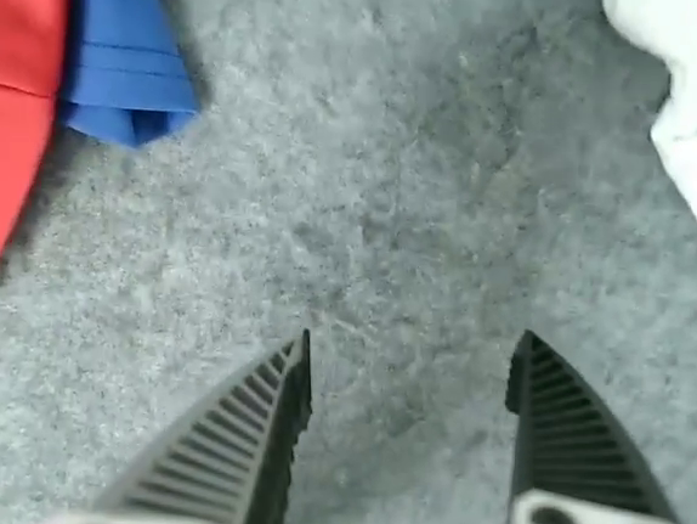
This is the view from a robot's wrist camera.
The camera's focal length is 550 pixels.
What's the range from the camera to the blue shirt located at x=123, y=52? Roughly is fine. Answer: 0.17 m.
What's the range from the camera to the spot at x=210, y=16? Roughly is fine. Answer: 0.19 m.
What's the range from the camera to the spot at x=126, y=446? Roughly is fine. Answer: 0.24 m.
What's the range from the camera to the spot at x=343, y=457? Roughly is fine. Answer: 0.25 m.
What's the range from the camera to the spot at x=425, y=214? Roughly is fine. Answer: 0.22 m.
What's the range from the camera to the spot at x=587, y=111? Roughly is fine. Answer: 0.21 m.
